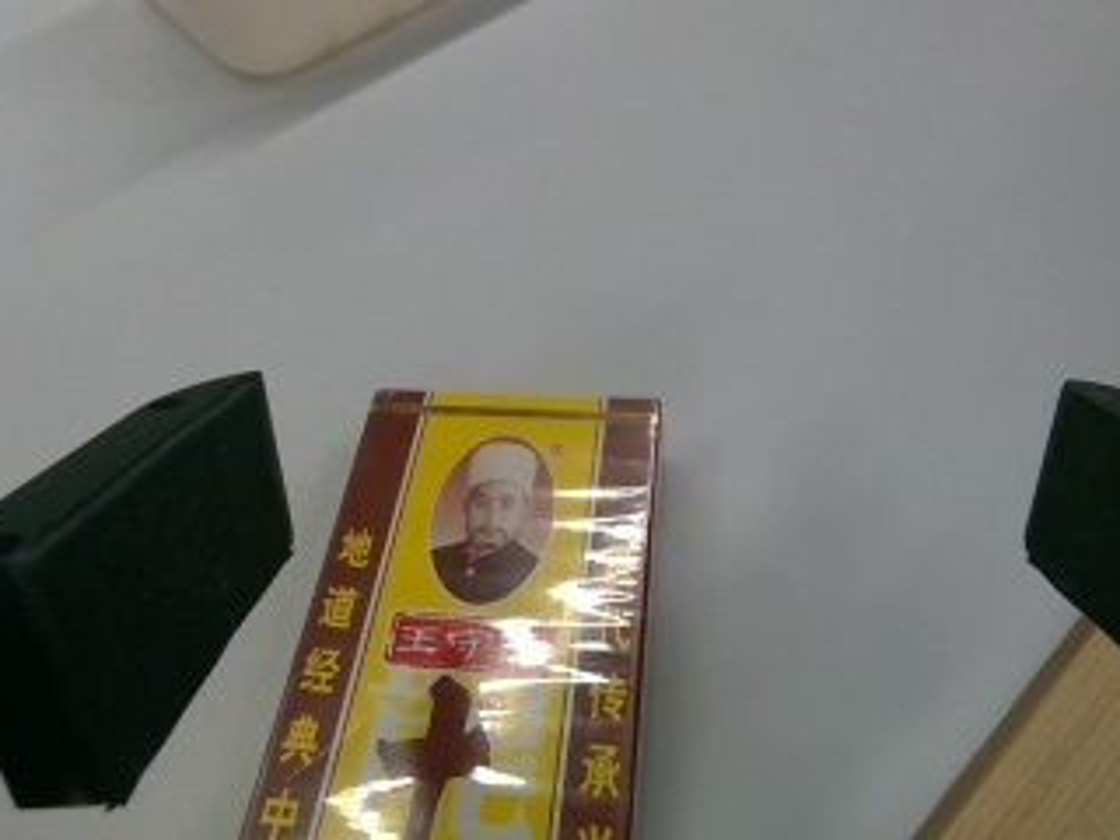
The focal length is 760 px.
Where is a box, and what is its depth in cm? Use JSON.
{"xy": [460, 719], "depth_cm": 11.8}
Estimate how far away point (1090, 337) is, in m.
0.179
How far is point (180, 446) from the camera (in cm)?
7.3
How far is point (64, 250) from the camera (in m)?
0.223
